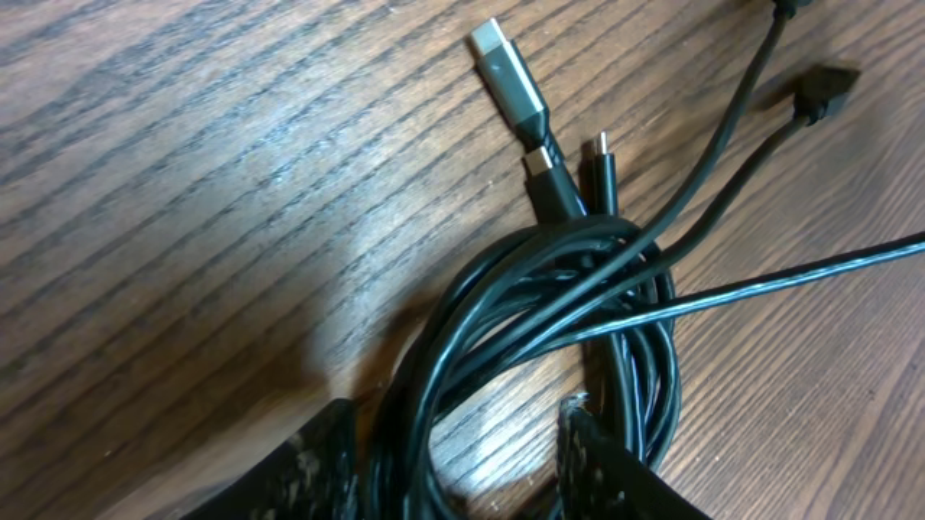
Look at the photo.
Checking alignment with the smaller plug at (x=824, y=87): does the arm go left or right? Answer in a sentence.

Relative to the gripper, the smaller plug at (x=824, y=87) is on the right.

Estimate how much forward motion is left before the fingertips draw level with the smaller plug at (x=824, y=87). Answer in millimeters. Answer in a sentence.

The smaller plug at (x=824, y=87) lies ahead of the gripper tips, along the gripper axis, by 119 mm.

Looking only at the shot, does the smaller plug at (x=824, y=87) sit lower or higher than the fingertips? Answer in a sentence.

In the shot, the smaller plug at (x=824, y=87) appears higher than the fingertips.

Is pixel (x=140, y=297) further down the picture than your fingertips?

No.

